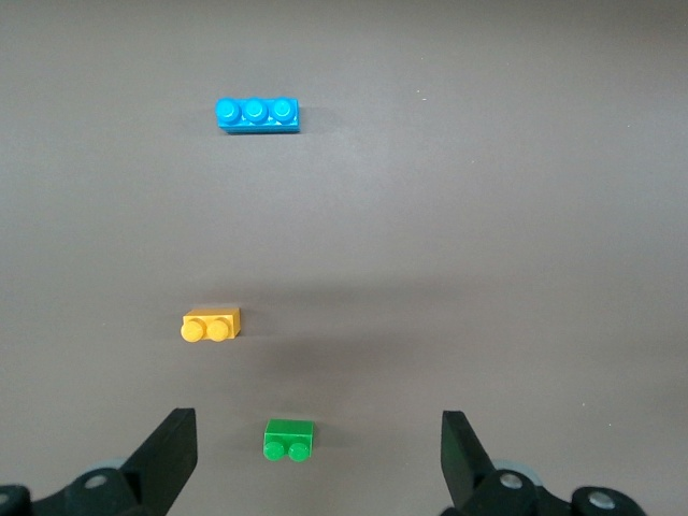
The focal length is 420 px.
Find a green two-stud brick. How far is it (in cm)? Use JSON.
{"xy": [289, 439], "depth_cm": 54.9}
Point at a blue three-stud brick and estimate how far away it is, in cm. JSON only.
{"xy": [257, 115], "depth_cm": 48.0}
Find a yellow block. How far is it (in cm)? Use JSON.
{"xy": [212, 325], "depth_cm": 50.5}
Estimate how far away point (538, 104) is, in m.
0.537
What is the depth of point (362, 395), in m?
0.586
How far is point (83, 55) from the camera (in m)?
0.507
